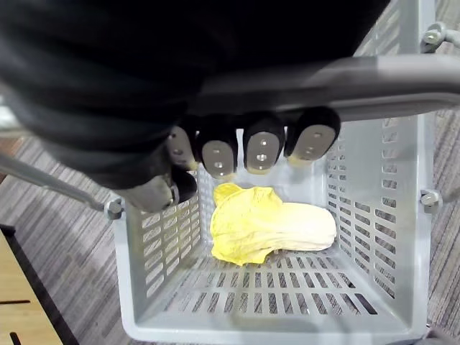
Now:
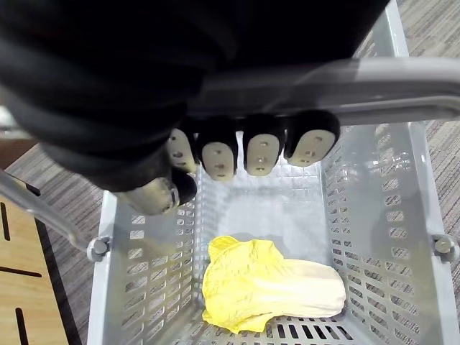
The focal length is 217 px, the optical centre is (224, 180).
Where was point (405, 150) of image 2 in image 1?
hidden
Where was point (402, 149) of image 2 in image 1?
hidden
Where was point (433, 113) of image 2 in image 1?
on the gripper
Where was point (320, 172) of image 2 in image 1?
hidden
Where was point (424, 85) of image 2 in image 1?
on the gripper
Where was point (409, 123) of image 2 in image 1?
hidden
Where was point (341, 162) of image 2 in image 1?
hidden
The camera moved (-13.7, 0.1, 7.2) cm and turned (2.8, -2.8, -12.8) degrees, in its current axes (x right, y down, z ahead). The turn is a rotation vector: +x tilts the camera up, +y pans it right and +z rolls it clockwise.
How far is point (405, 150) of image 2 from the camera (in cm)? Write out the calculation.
Match in image 1: hidden, so can't triangulate
Estimated depth ≈ 16.0 cm
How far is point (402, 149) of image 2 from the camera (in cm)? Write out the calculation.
Match in image 1: hidden, so can't triangulate
Estimated depth ≈ 16.2 cm
